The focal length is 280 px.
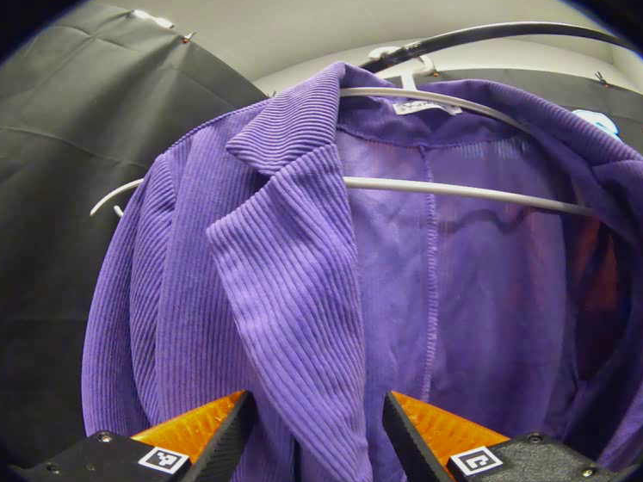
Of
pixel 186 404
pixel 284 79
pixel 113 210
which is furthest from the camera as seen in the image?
pixel 284 79

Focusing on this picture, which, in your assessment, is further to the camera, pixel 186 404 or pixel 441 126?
pixel 441 126

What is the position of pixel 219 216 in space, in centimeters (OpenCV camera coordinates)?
(-5.8, -1.7, 14.9)

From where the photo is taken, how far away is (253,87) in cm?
92.2

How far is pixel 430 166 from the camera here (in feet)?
0.604

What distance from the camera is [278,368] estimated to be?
0.318 feet

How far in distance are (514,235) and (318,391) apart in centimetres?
16.6

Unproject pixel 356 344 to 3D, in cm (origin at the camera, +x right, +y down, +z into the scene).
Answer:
(1.6, 5.3, 11.6)

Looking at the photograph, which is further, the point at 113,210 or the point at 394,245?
the point at 113,210

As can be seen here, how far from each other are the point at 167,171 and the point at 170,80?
0.711 m

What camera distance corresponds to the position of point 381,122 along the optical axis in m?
0.186

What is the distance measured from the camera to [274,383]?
94 millimetres

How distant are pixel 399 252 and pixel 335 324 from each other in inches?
3.16

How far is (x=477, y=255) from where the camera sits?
164 millimetres

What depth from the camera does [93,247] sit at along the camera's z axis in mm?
403

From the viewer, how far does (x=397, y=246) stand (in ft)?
0.561

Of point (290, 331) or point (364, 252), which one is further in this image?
point (364, 252)

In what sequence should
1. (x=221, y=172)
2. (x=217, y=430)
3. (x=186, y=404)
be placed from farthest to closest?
(x=221, y=172) > (x=186, y=404) > (x=217, y=430)

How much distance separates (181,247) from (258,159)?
71 mm

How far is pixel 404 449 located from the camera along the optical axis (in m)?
0.082

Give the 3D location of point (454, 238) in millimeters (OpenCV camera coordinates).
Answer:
(89, -3, 171)

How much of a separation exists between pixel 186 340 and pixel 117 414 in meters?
0.105

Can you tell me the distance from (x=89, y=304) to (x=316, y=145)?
53.4cm
